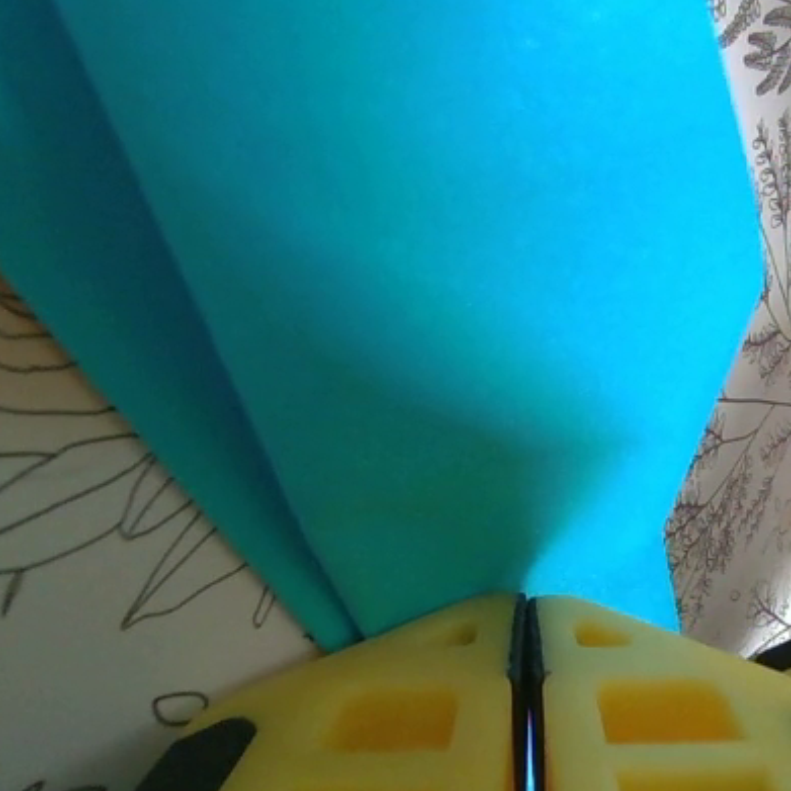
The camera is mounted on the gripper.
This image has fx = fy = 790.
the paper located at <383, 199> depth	6.8 cm
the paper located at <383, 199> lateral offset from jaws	1.3 cm to the left
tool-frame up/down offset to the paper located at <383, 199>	5.3 cm up
